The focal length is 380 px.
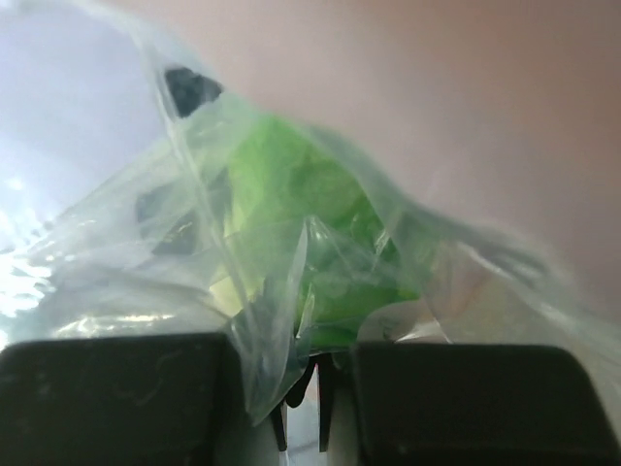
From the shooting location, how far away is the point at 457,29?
0.26 meters

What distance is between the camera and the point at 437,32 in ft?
0.84

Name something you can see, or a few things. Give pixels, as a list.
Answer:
- cabbage (301, 223)

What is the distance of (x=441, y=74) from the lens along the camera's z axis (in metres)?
0.26

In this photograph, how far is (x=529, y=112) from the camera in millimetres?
247

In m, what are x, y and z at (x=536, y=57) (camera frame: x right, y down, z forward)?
(0.146, -0.114, 0.245)

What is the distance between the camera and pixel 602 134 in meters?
0.21

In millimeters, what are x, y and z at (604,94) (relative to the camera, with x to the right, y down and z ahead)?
(162, -76, 208)

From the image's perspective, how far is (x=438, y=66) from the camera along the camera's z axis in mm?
256

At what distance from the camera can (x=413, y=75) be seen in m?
0.26

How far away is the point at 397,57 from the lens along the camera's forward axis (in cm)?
25.7
